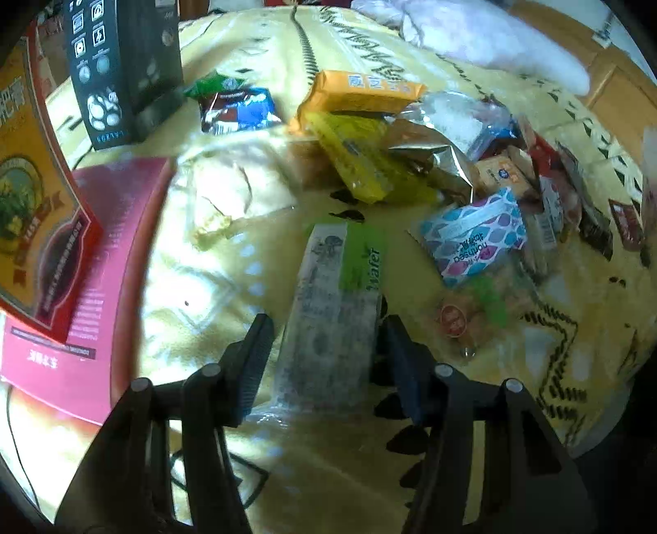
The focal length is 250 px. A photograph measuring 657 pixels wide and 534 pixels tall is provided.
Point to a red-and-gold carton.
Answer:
[29, 196]

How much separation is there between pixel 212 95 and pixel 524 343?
29.3cm

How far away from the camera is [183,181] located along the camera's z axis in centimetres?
13.9

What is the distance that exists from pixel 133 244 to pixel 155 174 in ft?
0.182

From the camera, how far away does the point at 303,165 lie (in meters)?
0.162

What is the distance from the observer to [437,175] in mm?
144

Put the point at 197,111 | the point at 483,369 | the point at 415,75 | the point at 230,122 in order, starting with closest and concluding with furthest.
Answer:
1. the point at 483,369
2. the point at 230,122
3. the point at 197,111
4. the point at 415,75

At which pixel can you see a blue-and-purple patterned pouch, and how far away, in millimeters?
(472,238), 122 millimeters

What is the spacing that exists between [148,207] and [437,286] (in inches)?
6.88

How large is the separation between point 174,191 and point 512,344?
22.9cm

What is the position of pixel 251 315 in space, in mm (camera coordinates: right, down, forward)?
(-33, 24, 112)

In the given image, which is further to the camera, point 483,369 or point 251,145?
point 251,145

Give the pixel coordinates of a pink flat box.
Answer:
(95,262)

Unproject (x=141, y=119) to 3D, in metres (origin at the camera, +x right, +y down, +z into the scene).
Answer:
(-0.168, -0.131, 0.157)

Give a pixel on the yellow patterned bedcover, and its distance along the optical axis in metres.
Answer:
[197,287], 0.114 metres

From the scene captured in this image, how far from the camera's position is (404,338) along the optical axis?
0.090 meters

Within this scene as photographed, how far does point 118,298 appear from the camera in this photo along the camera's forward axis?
9.7cm

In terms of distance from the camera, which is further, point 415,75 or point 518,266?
point 415,75

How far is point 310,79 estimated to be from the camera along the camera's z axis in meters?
0.243

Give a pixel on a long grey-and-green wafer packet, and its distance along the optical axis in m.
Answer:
(335, 312), 0.104 m

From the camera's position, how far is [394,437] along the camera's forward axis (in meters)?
0.087

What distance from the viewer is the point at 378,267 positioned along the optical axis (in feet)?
0.386

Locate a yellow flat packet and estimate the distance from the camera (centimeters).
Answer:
(357,159), 14.6 centimeters
